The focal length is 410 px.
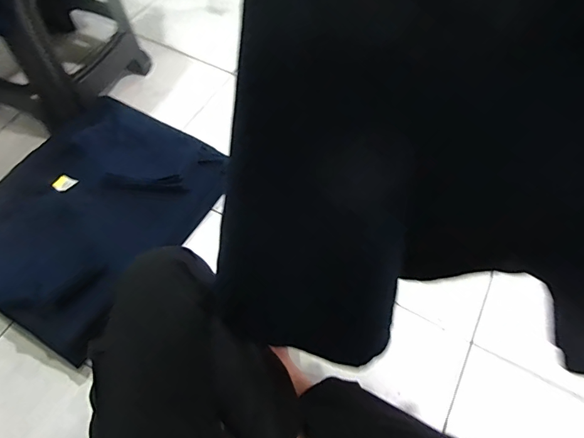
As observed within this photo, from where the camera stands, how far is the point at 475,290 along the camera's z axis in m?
0.824

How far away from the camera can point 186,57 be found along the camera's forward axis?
114.5 centimetres

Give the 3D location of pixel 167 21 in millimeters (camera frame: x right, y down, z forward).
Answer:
(-378, -596, 1223)

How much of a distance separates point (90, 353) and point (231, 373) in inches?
7.95

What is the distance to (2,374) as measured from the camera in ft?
2.362

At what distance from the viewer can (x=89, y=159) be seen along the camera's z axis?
807 millimetres

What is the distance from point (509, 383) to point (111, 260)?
73.7 cm

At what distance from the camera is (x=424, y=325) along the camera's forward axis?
0.797 meters

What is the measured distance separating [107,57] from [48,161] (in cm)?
29.3

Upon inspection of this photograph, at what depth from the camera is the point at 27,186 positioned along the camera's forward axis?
31.39 inches

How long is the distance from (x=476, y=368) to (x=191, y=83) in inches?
37.27

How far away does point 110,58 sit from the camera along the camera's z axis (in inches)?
36.88

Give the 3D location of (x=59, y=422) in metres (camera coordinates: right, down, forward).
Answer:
(-0.398, 0.348, 0.685)

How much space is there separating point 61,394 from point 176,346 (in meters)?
0.297

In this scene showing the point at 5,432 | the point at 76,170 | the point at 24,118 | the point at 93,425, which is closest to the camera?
the point at 93,425

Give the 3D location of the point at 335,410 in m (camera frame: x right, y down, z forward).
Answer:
(0.068, 0.305, 0.662)

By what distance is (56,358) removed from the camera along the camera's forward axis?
0.736 m

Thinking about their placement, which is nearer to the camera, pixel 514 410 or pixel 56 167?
pixel 514 410

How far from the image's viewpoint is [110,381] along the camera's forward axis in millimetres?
570

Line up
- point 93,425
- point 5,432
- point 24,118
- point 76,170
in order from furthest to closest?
point 24,118
point 76,170
point 5,432
point 93,425

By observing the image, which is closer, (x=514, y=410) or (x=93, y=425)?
(x=93, y=425)

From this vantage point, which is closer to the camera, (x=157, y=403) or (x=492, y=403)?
(x=157, y=403)

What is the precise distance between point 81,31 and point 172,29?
0.258 meters
